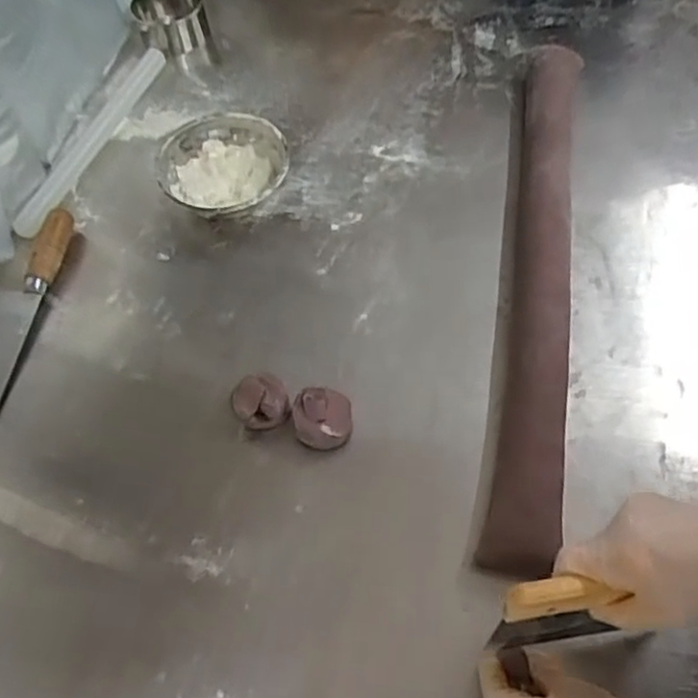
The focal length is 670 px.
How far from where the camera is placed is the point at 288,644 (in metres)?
0.53

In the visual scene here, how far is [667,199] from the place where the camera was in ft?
2.43

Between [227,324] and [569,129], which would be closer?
[227,324]

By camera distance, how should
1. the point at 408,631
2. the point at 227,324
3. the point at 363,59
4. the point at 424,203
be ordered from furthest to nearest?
the point at 363,59, the point at 424,203, the point at 227,324, the point at 408,631

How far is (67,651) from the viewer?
53.4 centimetres

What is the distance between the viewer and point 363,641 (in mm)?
538

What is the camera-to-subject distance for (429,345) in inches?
26.40

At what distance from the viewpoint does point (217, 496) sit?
607 millimetres

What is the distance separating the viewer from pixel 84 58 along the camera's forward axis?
32.20 inches

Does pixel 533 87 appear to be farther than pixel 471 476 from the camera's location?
Yes

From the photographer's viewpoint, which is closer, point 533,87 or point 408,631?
point 408,631

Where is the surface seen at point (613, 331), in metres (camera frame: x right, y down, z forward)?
(0.263, -0.017, 0.662)

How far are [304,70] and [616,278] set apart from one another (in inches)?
19.58

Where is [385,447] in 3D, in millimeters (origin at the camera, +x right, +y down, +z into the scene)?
(34, 92, 623)

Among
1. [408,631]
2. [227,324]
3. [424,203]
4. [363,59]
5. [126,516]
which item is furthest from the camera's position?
[363,59]

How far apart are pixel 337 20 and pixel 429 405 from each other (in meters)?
0.61

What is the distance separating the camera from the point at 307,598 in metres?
0.55

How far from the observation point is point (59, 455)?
636 millimetres

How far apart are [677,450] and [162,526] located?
1.529 ft

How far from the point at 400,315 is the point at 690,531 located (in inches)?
13.97

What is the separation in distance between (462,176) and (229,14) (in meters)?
0.57

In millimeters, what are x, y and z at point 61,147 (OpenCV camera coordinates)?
(-347, -242, 818)

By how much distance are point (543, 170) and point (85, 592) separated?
612 millimetres
